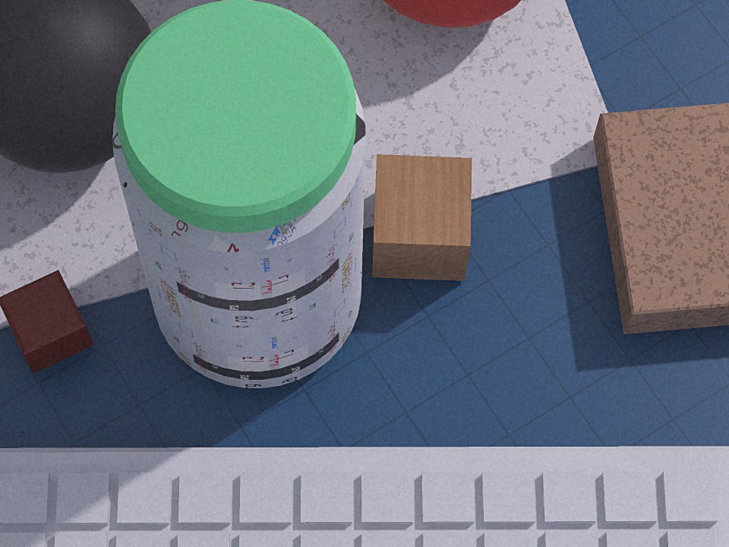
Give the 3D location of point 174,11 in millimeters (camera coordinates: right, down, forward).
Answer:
(-67, -93, 672)

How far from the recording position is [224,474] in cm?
59.5

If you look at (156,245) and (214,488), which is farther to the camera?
(214,488)

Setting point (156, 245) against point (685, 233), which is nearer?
point (156, 245)

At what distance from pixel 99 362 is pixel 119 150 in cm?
13.0

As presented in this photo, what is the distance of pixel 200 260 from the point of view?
51.5 centimetres

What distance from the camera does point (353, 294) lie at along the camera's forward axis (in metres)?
0.594

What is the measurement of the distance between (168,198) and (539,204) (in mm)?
192

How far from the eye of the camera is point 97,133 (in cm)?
60.5

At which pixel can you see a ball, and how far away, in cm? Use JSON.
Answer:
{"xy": [63, 79], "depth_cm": 59.3}

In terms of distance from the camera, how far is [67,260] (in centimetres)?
63.7

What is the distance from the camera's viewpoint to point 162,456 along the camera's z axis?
23.61 inches

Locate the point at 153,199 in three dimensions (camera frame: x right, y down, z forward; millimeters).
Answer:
(-56, -20, 500)

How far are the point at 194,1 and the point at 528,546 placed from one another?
0.751 feet

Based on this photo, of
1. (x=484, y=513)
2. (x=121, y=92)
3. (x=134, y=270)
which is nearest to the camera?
(x=121, y=92)

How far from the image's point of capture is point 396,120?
0.657m

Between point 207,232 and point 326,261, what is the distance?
4.6 cm

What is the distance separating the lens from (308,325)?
574mm
